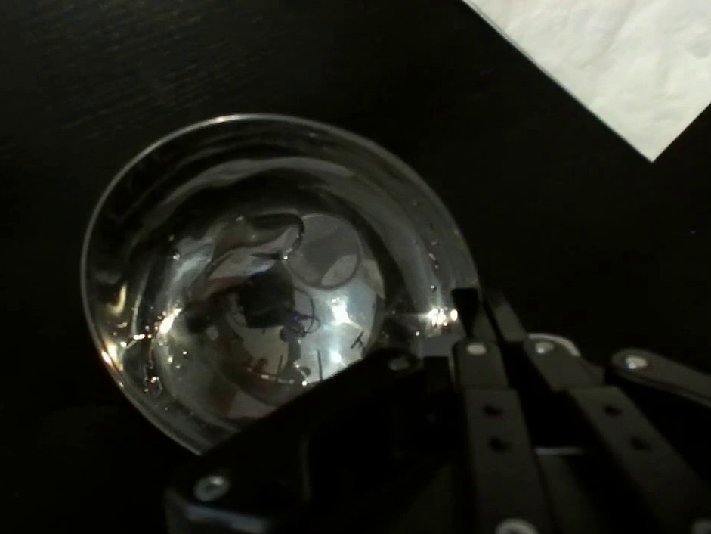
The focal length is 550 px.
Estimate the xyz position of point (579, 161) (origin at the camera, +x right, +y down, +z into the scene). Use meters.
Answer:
(0.117, -0.055, 0.287)

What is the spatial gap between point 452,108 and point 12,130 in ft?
0.777

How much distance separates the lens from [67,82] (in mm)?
294

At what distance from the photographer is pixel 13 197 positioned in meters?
0.322

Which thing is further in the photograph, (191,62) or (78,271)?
(78,271)

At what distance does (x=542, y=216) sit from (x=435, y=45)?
0.106m

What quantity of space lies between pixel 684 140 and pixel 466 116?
0.112m

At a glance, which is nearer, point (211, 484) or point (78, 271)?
point (211, 484)

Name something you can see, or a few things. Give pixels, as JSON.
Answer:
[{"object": "metal bowl", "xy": [279, 284]}]

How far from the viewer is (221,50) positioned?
281mm

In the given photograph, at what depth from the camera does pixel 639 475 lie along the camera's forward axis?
0.258 feet

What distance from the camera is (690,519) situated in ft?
0.227

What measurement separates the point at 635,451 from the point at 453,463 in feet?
0.093

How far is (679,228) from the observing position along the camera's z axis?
298 millimetres

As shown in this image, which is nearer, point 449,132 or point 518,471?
point 518,471

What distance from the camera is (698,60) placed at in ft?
0.862

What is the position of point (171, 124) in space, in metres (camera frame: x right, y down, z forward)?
(-0.097, -0.076, 0.298)

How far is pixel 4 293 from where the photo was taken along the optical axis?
0.347 meters
